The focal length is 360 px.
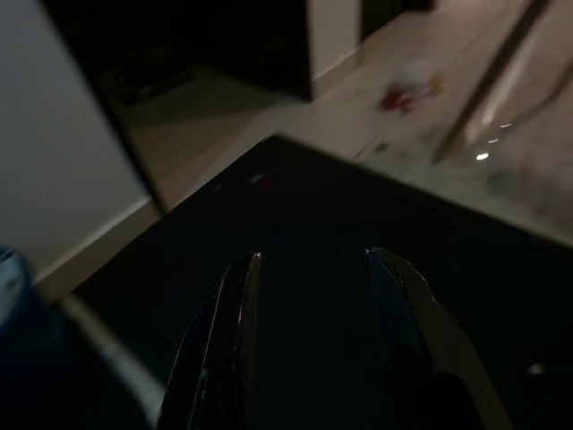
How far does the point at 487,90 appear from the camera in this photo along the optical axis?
0.917 metres

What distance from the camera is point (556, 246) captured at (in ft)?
2.920

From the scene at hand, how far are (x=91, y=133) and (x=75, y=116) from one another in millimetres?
51

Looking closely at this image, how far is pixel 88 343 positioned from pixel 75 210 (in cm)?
32.1

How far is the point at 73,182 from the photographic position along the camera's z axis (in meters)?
0.880

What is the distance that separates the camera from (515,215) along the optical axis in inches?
38.04

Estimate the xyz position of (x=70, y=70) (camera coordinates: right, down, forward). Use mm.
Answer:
(-479, -310, 806)

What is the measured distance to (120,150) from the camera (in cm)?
93.5

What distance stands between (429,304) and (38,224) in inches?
38.93

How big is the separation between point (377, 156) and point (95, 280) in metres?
0.915

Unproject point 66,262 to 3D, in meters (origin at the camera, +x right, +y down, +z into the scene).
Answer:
(-0.555, 0.134, 0.916)

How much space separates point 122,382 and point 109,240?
374mm

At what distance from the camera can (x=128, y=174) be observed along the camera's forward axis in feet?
3.205

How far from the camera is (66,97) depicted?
0.818 meters

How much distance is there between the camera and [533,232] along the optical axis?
3.023 ft

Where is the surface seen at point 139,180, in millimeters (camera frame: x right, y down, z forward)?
(-408, -82, 1010)

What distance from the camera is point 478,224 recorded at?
95.4cm
